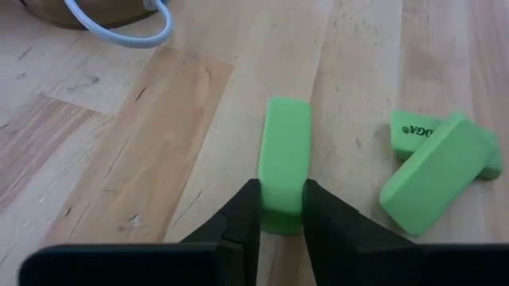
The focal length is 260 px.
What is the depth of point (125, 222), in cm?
10.2
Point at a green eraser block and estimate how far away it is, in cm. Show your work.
Pixel: (285, 152)
Endpoints: (275, 233), (292, 100)
Size in the image = √((292 − 275)² + (233 − 100)²) = 134 px
Real size ≈ 5.9 cm
Distance = focal length × real size ÷ size in the image = 260 × 5.9 ÷ 134 = 11.4 cm
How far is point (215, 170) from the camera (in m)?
0.11
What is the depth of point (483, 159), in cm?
10.7
